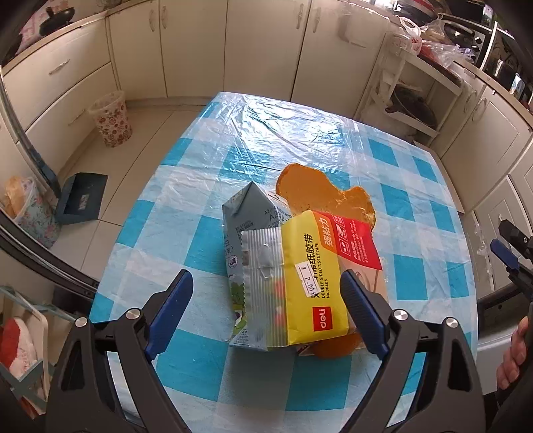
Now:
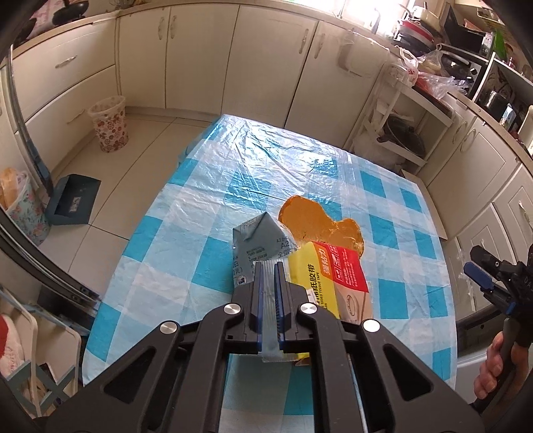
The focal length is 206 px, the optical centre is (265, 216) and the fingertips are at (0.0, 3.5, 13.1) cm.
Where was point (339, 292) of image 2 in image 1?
[345, 268]
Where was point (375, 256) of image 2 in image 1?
[390, 229]
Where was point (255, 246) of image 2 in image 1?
[243, 221]
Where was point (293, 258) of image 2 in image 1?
[286, 228]
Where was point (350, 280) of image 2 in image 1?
[359, 255]
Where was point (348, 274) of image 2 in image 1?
[357, 249]
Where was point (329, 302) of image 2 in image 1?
[331, 278]
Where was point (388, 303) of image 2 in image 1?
[405, 282]
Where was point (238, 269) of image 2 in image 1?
[229, 248]
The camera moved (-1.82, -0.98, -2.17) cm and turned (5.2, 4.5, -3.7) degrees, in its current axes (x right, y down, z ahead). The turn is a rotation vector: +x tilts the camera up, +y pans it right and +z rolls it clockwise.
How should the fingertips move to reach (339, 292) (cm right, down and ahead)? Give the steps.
Match in image 1: (345, 268)
Lens distortion: too large to triangulate
Estimated depth ≈ 15.1 cm
Right of the camera ≈ 6.1 cm
Down from the camera ≈ 6.3 cm
From the fingertips = (right, down, depth) - fingertips = (6.1, 6.3, 15.1) - (0.0, 3.5, 13.1) = (6.1, 2.8, 2.0) cm
Would closing now pinch that exact spot? no
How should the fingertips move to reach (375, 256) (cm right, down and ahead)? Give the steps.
Match in image 1: (390, 229)
Lens distortion: too large to triangulate
Estimated depth ≈ 25.0 cm
Right of the camera ≈ 15.3 cm
Down from the camera ≈ 5.6 cm
From the fingertips = (right, down, depth) - fingertips = (15.3, 5.6, 25.0) - (0.0, 3.5, 13.1) = (15.3, 2.1, 11.9) cm
Would closing now pinch that exact spot? no
